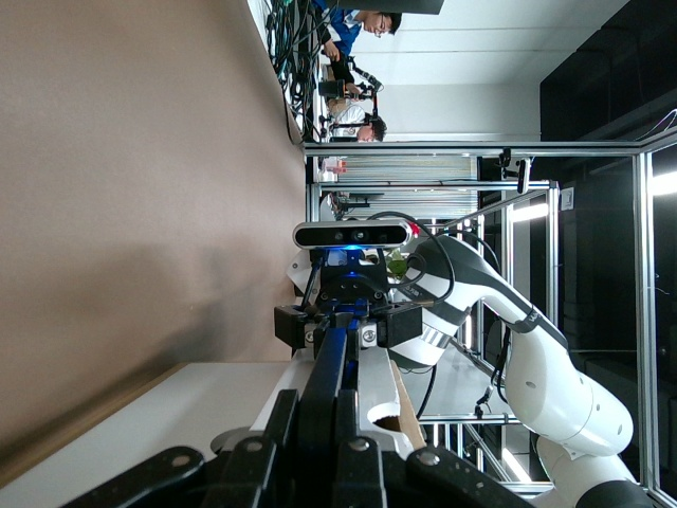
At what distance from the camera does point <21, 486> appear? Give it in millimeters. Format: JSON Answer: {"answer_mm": 200}
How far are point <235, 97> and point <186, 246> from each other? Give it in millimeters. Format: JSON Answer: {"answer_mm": 286}
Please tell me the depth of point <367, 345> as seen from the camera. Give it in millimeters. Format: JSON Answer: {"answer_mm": 270}
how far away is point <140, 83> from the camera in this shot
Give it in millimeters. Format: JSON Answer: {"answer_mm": 342}
